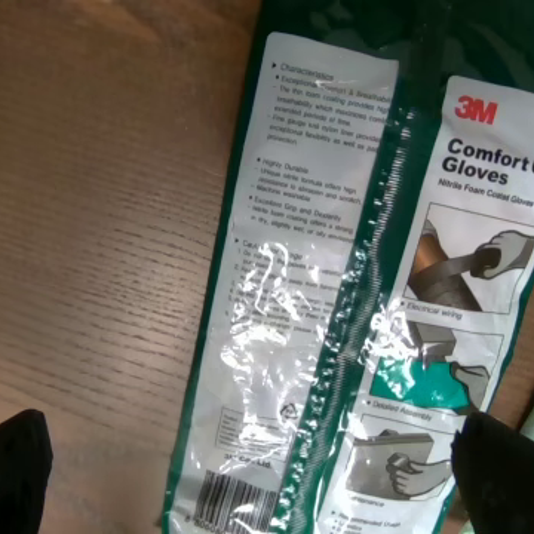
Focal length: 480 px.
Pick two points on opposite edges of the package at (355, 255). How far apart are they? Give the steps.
Actual size ~ 13.1 cm
Opposite edges: (218, 229), (529, 289)
Size in pixels = sqrt((529 - 218)**2 + (289 - 229)**2) = 317 px
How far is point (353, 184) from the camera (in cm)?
18.5
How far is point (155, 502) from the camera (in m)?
0.249
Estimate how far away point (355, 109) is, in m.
0.179
